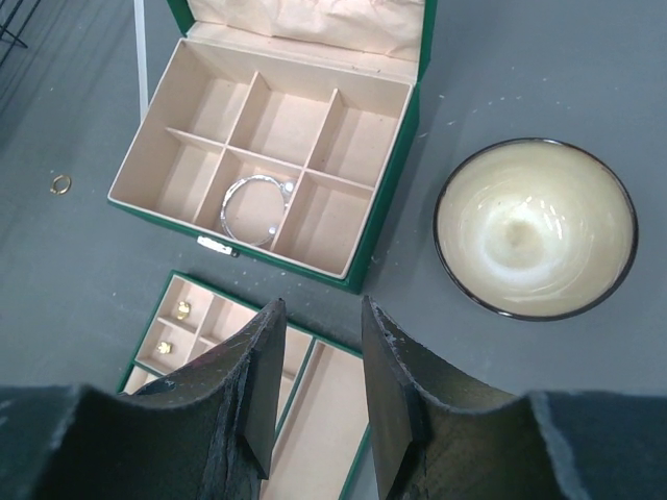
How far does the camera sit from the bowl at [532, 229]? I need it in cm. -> 32.6 centimetres, roughly.
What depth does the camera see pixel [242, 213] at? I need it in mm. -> Roughly 386 millimetres.
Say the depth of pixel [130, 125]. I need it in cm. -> Estimated at 44.2 centimetres.
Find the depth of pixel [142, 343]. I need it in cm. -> It's 36.4 centimetres away.
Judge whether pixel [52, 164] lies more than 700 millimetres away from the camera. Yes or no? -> No.
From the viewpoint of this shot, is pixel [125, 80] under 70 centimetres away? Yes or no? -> Yes.
